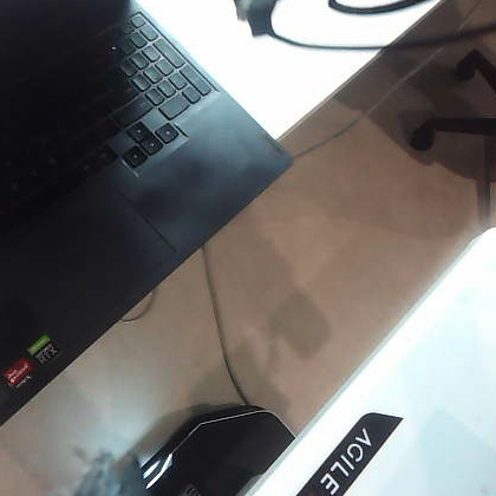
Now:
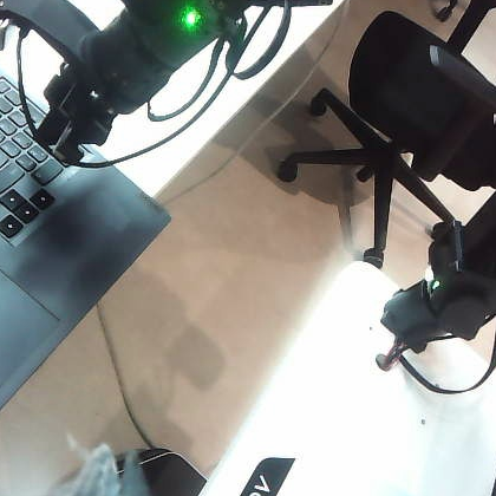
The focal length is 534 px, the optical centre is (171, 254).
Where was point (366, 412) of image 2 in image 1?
[487, 385]
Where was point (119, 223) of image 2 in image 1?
[240, 162]
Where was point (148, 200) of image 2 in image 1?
[270, 141]
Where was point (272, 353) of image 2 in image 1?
[382, 329]
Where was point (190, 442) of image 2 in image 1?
[286, 403]
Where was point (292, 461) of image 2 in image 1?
[399, 420]
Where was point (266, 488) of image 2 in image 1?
[367, 441]
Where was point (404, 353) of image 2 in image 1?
out of view
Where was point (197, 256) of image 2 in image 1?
[311, 221]
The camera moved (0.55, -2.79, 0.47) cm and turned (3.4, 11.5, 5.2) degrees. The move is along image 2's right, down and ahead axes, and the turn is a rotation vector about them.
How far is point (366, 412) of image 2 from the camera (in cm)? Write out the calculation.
In image 1: (487, 385)
Lens distortion: small
Corrected for the turn = (487, 385) rotated by (-3.4, -11.5, -5.2) degrees = (370, 383)
Disparity in y = 383 - 412 = -29 px
Pixels from centre = 383 - 254 = 129 px
Depth = (focal length × move down - pixels from centre × move ahead) / disparity = (534 × (-2.79) - 129 × 0.47) / (-29) = (-1489.86 - 60.63) / (-29) = -1550.49 / (-29) = 53.5 cm
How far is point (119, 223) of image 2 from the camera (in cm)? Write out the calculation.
In image 1: (240, 162)
Lens distortion: small
Corrected for the turn = (240, 162) rotated by (-3.4, -11.5, -5.2) degrees = (125, 194)
Disparity in y = 194 - 223 = -29 px
Pixels from centre = 194 - 254 = -60 px
Depth = (focal length × move down - pixels from centre × move ahead) / disparity = (534 × (-2.79) - (-60) × 0.47) / (-29) = (-1489.86 - (-28.2)) / (-29) = -1461.66 / (-29) = 50.4 cm
